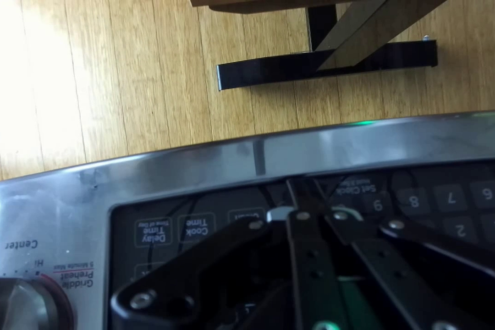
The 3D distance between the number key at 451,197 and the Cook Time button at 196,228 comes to 133 millimeters.
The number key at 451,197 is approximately 14 millimeters in width.
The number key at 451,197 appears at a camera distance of 175 millimeters.
